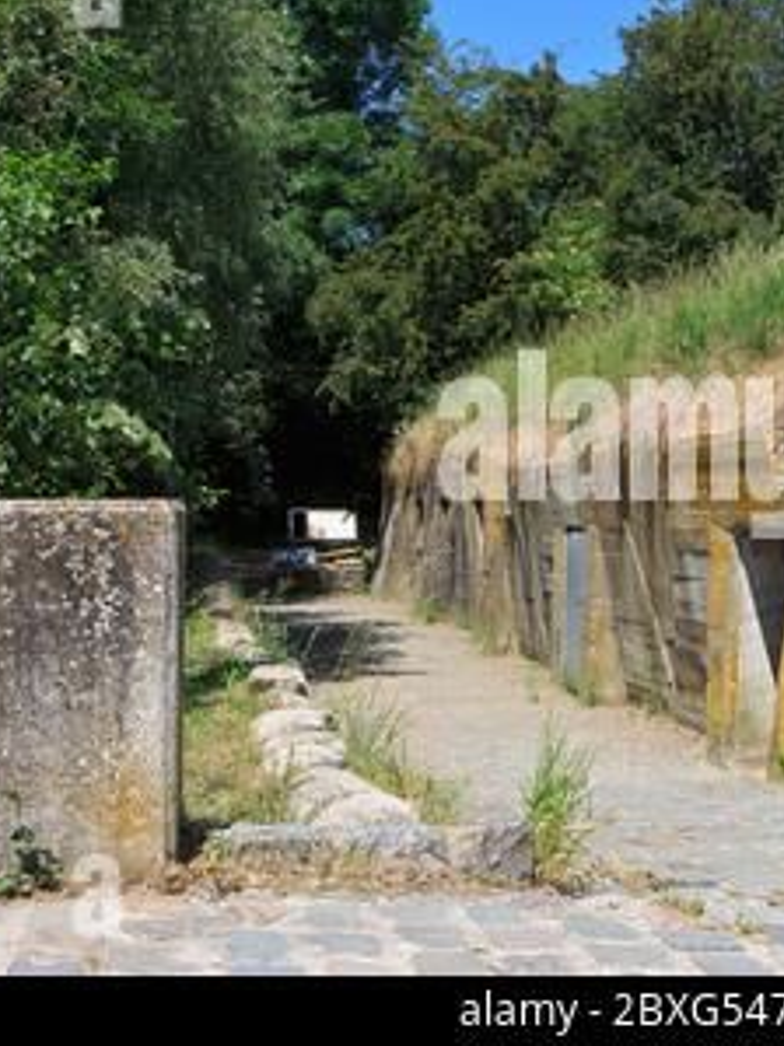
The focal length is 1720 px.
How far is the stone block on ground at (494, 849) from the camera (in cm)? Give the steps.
Opposite edges: (444, 850), (533, 850)
Real span ≈ 28.5 cm
Span in pixels = 533 - 444 = 89 px
Distance = focal length × real span / span in pixels = 1720 × 28.5 / 89 = 550.8 cm
